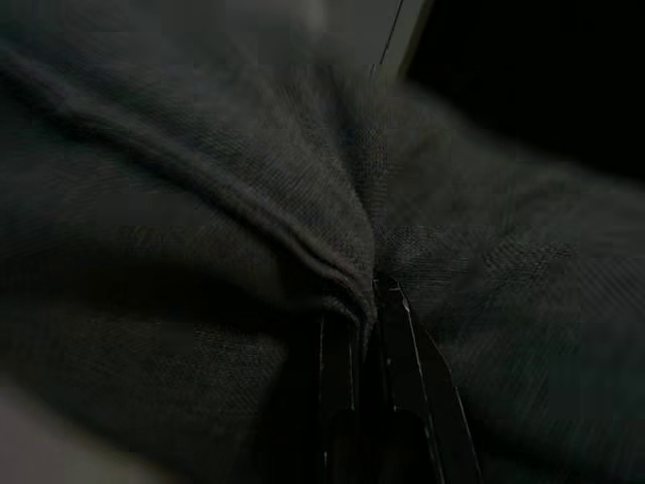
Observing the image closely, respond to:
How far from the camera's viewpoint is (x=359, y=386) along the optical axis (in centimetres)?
6.8

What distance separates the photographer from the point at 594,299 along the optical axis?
7.8 cm

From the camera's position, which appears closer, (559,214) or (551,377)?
(551,377)

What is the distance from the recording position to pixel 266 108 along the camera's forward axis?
0.094 m

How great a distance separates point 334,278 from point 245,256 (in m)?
0.017

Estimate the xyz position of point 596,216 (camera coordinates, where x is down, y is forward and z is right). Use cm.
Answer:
(-0.6, 9.6, 6.3)

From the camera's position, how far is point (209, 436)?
84 mm

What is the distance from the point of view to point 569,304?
79 mm

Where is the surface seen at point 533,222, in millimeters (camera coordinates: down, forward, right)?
(-4, 98, 49)

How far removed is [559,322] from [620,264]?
19 millimetres

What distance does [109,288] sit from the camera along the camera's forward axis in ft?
0.270

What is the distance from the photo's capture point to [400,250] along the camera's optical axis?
0.096 m

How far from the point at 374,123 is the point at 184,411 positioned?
0.082 metres

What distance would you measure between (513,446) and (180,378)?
0.211ft

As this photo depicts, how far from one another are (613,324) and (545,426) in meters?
0.023

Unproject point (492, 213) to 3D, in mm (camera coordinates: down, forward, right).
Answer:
(-7, 102, 41)

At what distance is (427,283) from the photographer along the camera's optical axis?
0.092 m

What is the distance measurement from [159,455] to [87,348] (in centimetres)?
2.7

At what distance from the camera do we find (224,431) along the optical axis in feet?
0.273
